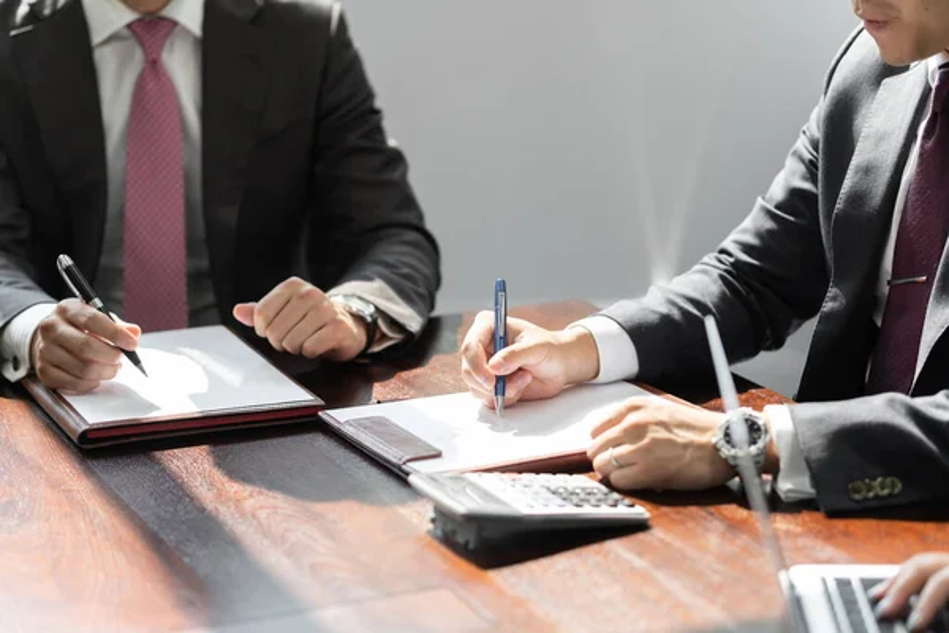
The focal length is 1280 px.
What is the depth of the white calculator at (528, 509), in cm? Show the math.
Edge pixels: (431, 515), (649, 514)
Physical span: about 21.6 cm
Span in the image = sqrt((649 - 431)^2 + (515 - 514)^2) = 218 px
Distance = focal length * physical span / span in the image = 1280 * 21.6 / 218 = 126.8 cm
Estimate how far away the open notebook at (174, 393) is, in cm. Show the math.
Edge pixels: (23, 380), (324, 405)
Physical span: about 38.9 cm
Span in the image = sqrt((324 - 23)^2 + (405 - 380)^2) = 302 px
Distance = focal length * physical span / span in the image = 1280 * 38.9 / 302 = 164.9 cm
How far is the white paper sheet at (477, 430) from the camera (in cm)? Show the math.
Edge pixels: (318, 413), (651, 393)
Physical span: about 40.9 cm
Span in the image = sqrt((651 - 318)^2 + (413 - 393)^2) = 334 px
Distance = focal length * physical span / span in the image = 1280 * 40.9 / 334 = 156.7 cm
